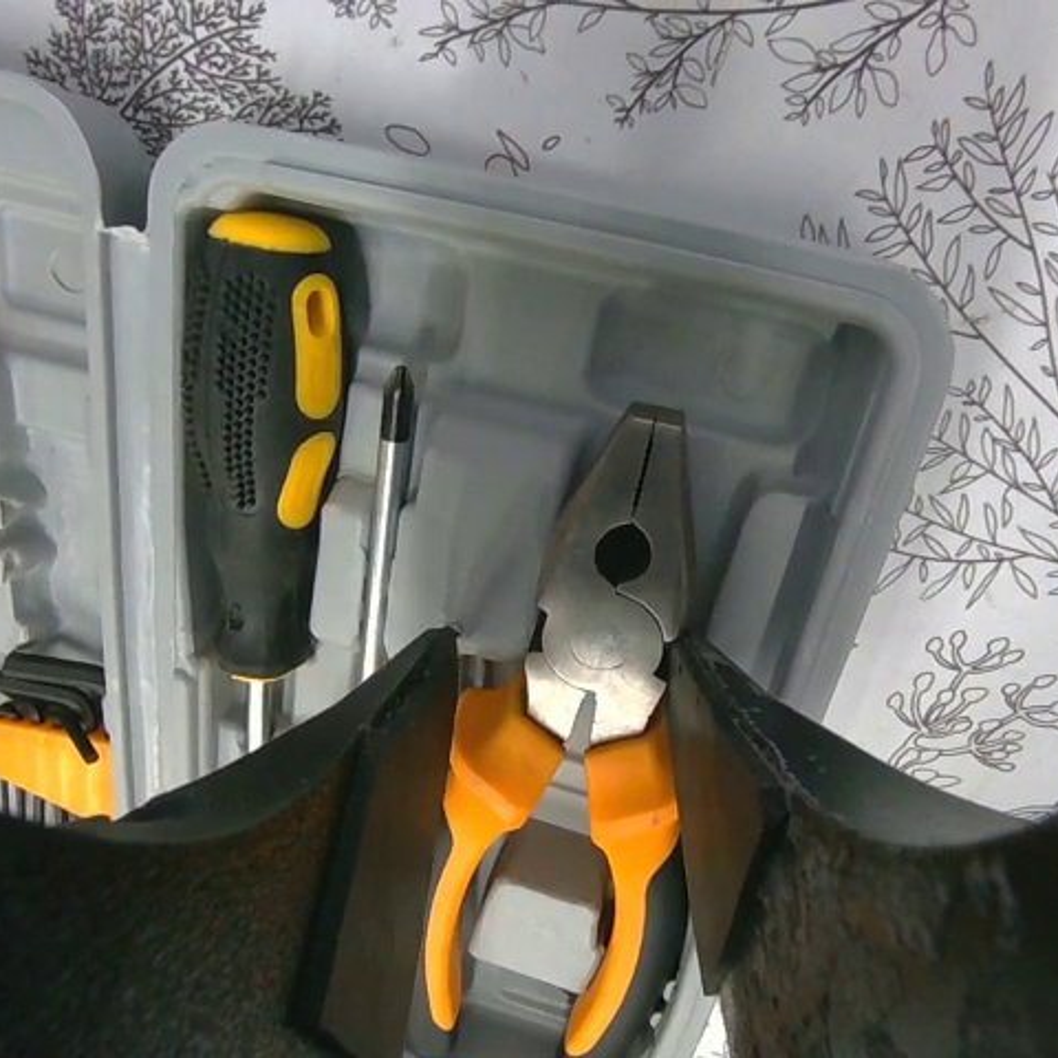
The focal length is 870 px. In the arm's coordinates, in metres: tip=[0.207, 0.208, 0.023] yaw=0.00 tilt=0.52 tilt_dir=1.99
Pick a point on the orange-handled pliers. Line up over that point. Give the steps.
Orange-handled pliers: pixel (616, 571)
Spot straight below the gripper: (559, 646)
Gap right in the picture: about 0.010 m
Gap up in the picture: about 0.016 m
Picture right, in the arm's axes = (cos(yaw), sin(yaw)) = (cos(0.00), sin(0.00)) = (1.000, 0.000)
Picture up, in the arm's axes = (-sin(yaw), cos(yaw)) = (0.000, 1.000)
Move = gap right * picture right + gap up * picture up = 0.010 * (1.000, 0.000) + 0.016 * (0.000, 1.000) = (0.010, 0.016) m
Target = tip + move = (0.207, 0.208) + (0.010, 0.016) = (0.217, 0.224) m
Distance to move = sqrt(0.010^2 + 0.016^2) = 0.019 m
Lined up before the move (within 0.02 m)? 0.019 < 0.02, so yes
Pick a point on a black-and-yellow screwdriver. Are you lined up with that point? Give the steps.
Black-and-yellow screwdriver: pixel (270, 364)
Spot straight below the gripper: (559, 646)
Gap right in the picture: about -0.044 m
Gap up in the picture: about 0.048 m
Picture right, in the arm's axes = (cos(yaw), sin(yaw)) = (cos(0.00), sin(0.00)) = (1.000, 0.000)
Picture up, in the arm's axes = (-sin(yaw), cos(yaw)) = (0.000, 1.000)
Move = gap right * picture right + gap up * picture up = -0.044 * (1.000, 0.000) + 0.048 * (0.000, 1.000) = (-0.044, 0.048) m
Target = tip + move = (0.207, 0.208) + (-0.044, 0.048) = (0.163, 0.256) m
Distance to move = sqrt((-0.044)^2 + 0.048^2) = 0.065 m
Lined up (within 0.02 m)? 0.065 >= 0.02, so no
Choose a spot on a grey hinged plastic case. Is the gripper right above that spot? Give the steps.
Grey hinged plastic case: pixel (14, 523)
Spot straight below the gripper: (559, 646)
Gap right in the picture: about -0.120 m
Gap up in the picture: about 0.009 m
Picture right, in the arm's axes = (cos(yaw), sin(yaw)) = (cos(0.00), sin(0.00)) = (1.000, 0.000)
Picture up, in the arm's axes = (-sin(yaw), cos(yaw)) = (0.000, 1.000)
Move = gap right * picture right + gap up * picture up = -0.120 * (1.000, 0.000) + 0.009 * (0.000, 1.000) = (-0.120, 0.009) m
Target = tip + move = (0.207, 0.208) + (-0.120, 0.009) = (0.087, 0.217) m
Distance to move = sqrt((-0.120)^2 + 0.009^2) = 0.120 m
Lined up (within 0.02 m)? 0.120 >= 0.02, so no
